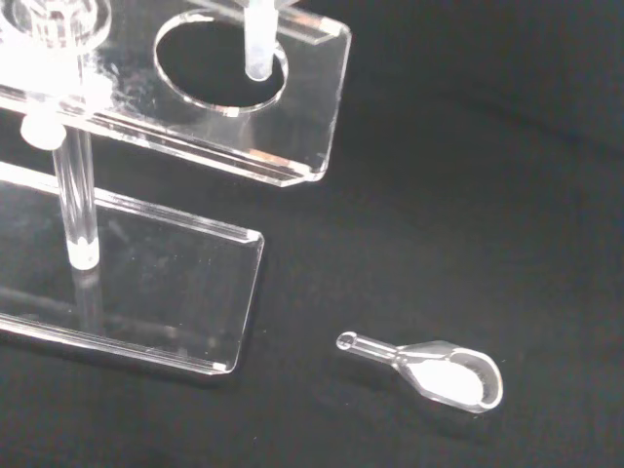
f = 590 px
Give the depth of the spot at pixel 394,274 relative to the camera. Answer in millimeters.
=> 408 millimetres.
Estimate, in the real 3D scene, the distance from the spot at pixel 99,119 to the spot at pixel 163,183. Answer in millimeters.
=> 206 millimetres.
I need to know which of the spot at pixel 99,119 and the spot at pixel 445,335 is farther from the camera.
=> The spot at pixel 445,335.
